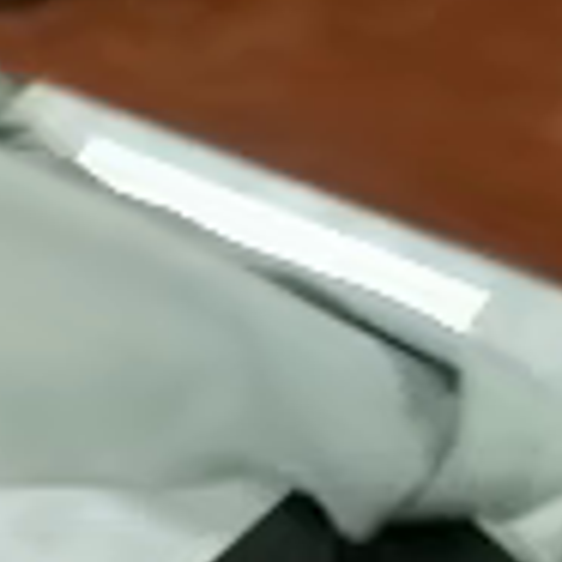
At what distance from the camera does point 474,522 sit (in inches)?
6.58

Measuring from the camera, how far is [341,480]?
15.7cm

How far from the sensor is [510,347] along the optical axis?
0.881 meters

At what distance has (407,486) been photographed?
0.155m

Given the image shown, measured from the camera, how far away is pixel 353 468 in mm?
156

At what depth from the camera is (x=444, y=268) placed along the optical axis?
0.935m
